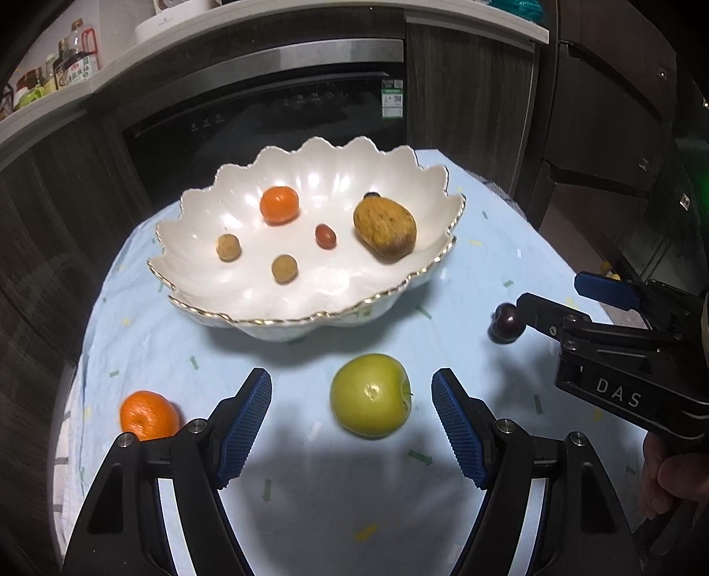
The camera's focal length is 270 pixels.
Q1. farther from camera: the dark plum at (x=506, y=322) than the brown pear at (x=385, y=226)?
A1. No

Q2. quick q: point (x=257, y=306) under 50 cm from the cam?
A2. Yes

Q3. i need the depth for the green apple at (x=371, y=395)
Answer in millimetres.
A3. 131 mm

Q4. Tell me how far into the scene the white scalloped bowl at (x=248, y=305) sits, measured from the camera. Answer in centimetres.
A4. 21 cm

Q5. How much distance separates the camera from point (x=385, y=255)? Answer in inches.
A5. 9 in

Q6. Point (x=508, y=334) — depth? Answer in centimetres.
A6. 18 cm

